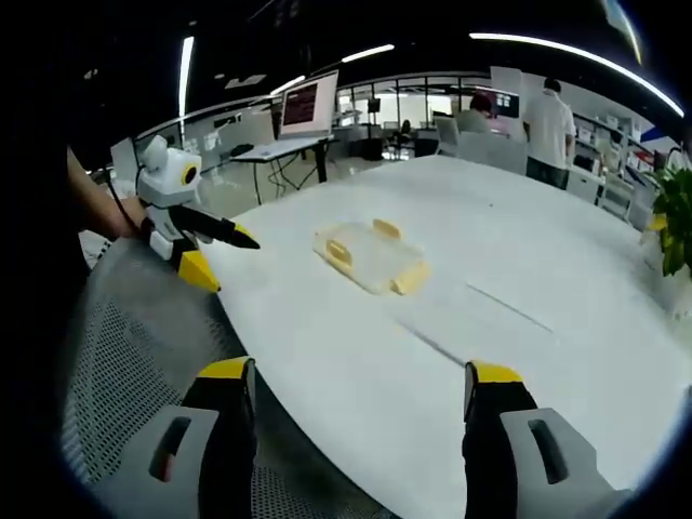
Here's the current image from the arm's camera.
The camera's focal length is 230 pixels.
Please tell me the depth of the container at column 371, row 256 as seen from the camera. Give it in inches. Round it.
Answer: 14
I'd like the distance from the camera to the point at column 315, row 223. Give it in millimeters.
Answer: 468
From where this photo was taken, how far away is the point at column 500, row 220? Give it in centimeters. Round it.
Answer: 43
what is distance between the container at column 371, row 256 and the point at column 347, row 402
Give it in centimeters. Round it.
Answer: 22
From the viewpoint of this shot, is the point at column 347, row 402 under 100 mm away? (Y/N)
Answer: N
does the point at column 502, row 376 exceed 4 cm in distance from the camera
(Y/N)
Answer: Y
